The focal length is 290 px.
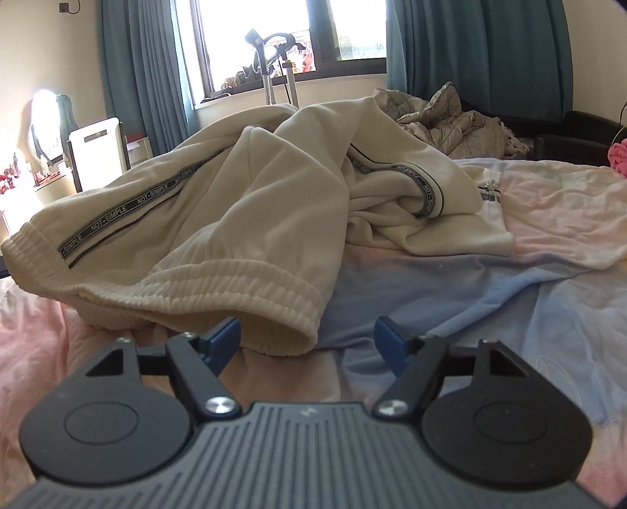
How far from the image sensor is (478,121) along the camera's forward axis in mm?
937

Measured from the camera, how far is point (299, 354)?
0.184 meters

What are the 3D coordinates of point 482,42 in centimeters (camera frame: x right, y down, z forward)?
(92.7, -111.2, 103.1)

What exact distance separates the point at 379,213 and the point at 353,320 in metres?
0.146

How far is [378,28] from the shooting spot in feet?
4.283

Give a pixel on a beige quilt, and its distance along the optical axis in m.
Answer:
(451, 121), 0.986 m

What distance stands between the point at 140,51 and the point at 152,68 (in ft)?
0.617

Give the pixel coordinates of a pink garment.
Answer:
(619, 155)

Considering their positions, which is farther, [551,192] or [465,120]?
[465,120]

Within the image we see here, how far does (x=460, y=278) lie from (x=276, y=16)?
6.298 feet

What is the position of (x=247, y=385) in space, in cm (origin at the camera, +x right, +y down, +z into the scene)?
(-3.9, 8.6, 17.3)

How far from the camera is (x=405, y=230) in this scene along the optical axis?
0.972 ft

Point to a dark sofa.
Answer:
(568,133)

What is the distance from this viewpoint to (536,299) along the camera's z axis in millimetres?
188

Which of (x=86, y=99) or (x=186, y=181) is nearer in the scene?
(x=186, y=181)

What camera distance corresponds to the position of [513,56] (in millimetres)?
1040

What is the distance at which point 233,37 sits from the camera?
4.918ft

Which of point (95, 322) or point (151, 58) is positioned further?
point (151, 58)

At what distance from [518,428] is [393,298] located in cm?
19.7

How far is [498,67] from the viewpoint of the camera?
1103 mm
